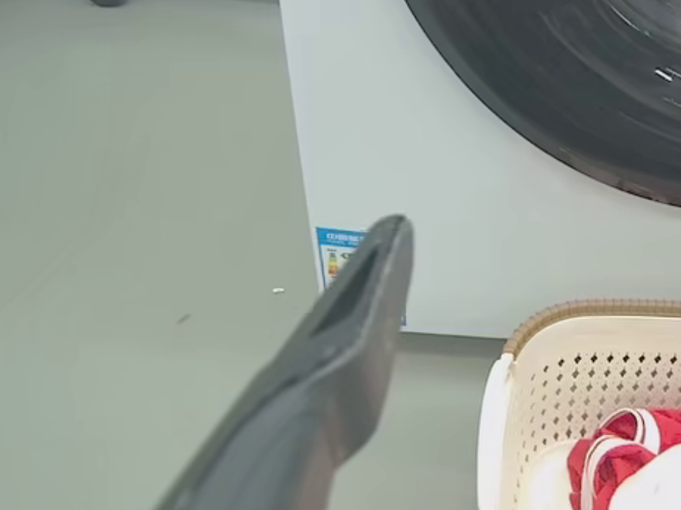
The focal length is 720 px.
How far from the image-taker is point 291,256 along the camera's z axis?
0.782 m

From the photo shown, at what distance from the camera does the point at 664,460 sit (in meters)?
0.451

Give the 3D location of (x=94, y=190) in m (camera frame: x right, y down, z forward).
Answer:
(-0.256, -0.072, 0.872)

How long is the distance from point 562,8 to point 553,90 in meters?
0.051

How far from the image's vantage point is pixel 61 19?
119.3cm

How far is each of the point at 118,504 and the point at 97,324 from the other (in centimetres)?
18.9

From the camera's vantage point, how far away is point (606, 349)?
507 millimetres

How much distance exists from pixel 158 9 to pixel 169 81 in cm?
24.4

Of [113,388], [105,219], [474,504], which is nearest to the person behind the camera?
[474,504]

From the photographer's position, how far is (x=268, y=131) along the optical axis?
95.6 centimetres

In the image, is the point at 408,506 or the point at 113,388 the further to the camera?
the point at 113,388

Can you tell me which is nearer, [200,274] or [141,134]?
[200,274]

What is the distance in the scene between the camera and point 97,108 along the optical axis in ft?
3.273

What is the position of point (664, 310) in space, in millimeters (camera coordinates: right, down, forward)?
(229, 43, 485)

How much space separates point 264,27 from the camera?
117.8 cm

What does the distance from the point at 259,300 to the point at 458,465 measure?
258 mm

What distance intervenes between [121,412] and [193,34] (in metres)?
0.679

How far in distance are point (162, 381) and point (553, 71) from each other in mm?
429

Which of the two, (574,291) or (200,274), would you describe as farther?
(200,274)

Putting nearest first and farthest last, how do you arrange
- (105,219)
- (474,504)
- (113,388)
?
(474,504) → (113,388) → (105,219)

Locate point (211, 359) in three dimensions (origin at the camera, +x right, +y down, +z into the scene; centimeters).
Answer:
(-10.7, 9.1, 68.8)

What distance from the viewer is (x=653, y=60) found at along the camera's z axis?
41.6 cm

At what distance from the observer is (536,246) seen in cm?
54.5
